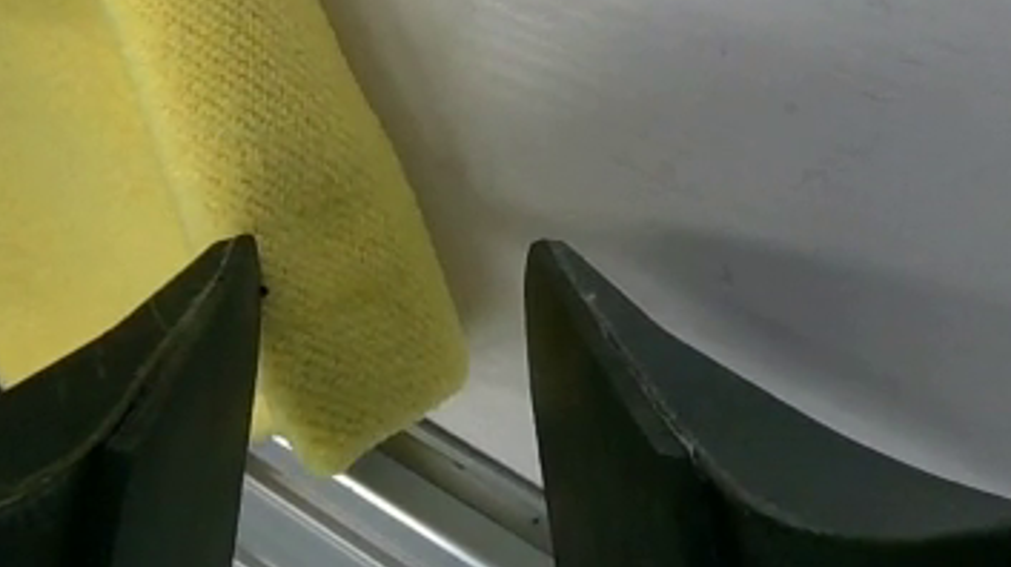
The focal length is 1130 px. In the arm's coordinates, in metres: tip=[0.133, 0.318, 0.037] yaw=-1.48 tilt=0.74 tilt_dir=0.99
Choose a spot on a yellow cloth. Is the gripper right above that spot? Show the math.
Yellow cloth: at (70, 7)
Going straight down, the gripper lands at: (504, 183)
Gap right in the picture ~ -0.074 m
Gap up in the picture ~ 0.018 m
Picture right, in the arm's axes = (cos(yaw), sin(yaw)) = (cos(-1.48), sin(-1.48)) = (0.091, -0.996)
Picture up, in the arm's axes = (-sin(yaw), cos(yaw)) = (0.996, 0.091)
Move = gap right * picture right + gap up * picture up = -0.074 * (0.091, -0.996) + 0.018 * (0.996, 0.091) = (0.011, 0.075) m
Target = tip + move = (0.133, 0.318) + (0.011, 0.075) = (0.144, 0.393) m
Distance to move = sqrt(0.011**2 + 0.075**2) = 0.076 m
Lined up (within 0.02 m)? 0.076 >= 0.02, so no
